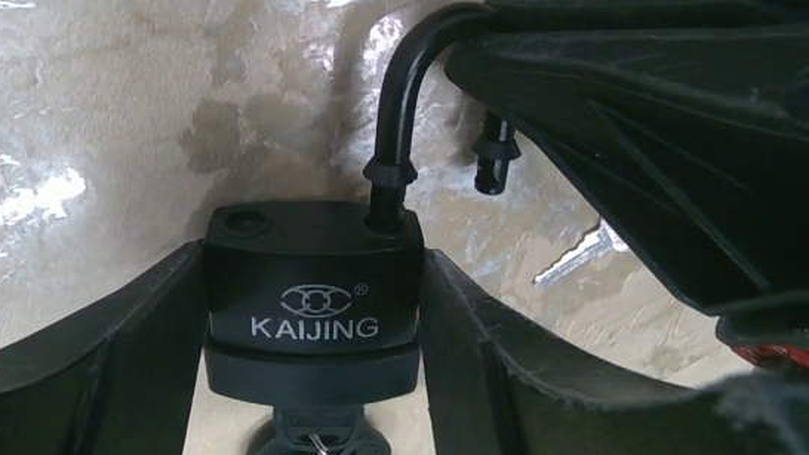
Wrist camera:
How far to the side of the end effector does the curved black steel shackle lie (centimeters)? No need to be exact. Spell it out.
right by three centimetres
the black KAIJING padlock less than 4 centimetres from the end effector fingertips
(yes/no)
yes
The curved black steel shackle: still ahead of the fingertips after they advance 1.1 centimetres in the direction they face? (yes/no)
yes
